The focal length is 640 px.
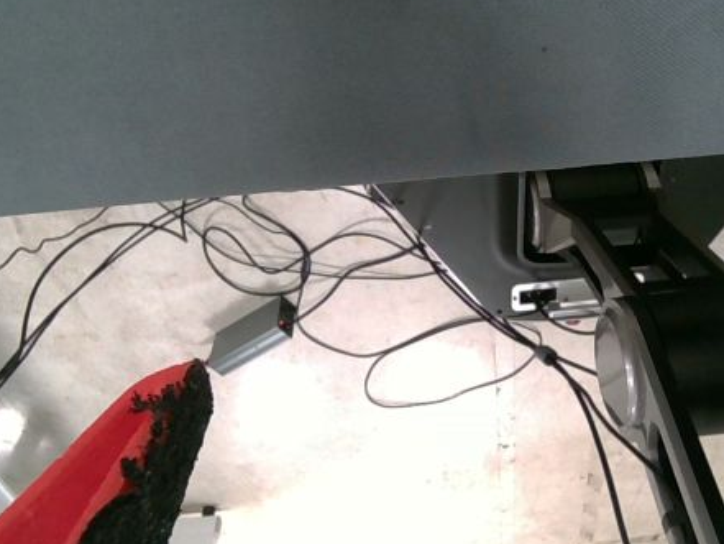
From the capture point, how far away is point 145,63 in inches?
7.50

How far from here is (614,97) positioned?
0.195 meters

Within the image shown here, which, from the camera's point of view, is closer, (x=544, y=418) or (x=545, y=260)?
(x=545, y=260)

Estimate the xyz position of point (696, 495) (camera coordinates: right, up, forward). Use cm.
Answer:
(21.5, -14.4, 39.6)

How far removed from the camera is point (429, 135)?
204 mm

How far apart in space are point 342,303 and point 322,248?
0.152m

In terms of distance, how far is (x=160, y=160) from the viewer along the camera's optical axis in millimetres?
211

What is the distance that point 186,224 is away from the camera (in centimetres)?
130.3

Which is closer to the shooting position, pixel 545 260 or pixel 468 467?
pixel 545 260

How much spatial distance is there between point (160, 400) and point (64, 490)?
0.016 m

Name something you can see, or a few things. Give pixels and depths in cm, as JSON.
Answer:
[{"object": "small grey box", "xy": [252, 334], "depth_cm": 141.1}]

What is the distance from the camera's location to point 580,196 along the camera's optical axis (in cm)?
80.9

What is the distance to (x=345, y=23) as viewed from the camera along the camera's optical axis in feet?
0.596

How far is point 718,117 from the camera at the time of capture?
198mm

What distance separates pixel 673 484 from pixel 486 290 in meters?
0.549

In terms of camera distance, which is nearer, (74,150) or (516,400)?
(74,150)

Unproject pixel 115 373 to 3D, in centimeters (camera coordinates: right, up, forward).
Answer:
(-58.2, -24.1, 158.5)

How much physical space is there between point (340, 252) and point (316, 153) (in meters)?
1.131
